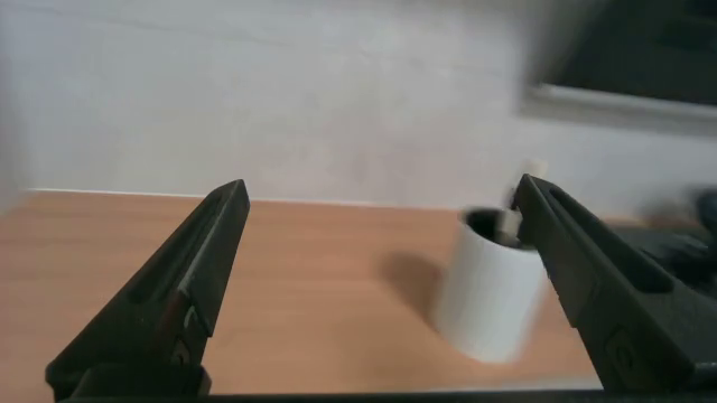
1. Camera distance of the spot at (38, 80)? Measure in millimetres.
About 764 mm
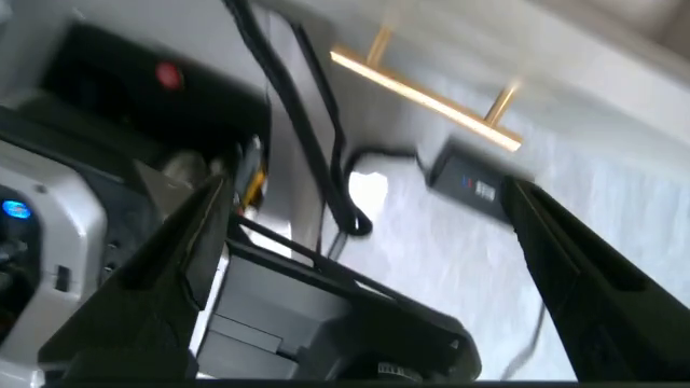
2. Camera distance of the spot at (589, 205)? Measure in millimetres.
About 716 mm
